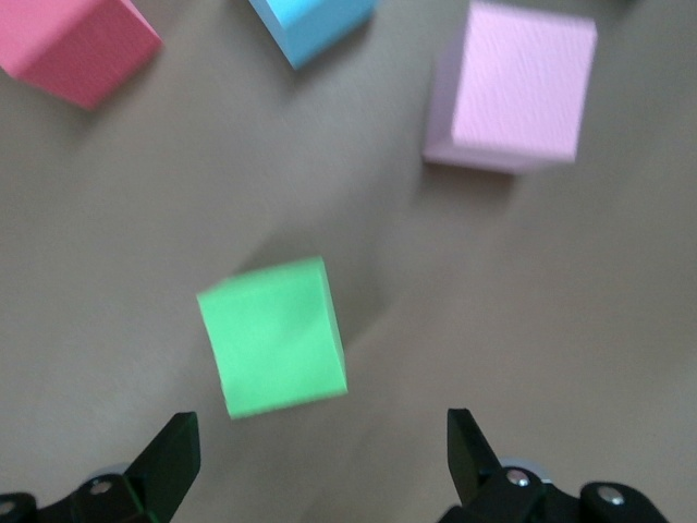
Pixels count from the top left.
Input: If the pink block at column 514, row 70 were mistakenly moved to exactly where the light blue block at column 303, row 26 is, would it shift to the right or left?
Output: left
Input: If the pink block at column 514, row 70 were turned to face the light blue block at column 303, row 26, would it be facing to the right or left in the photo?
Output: left
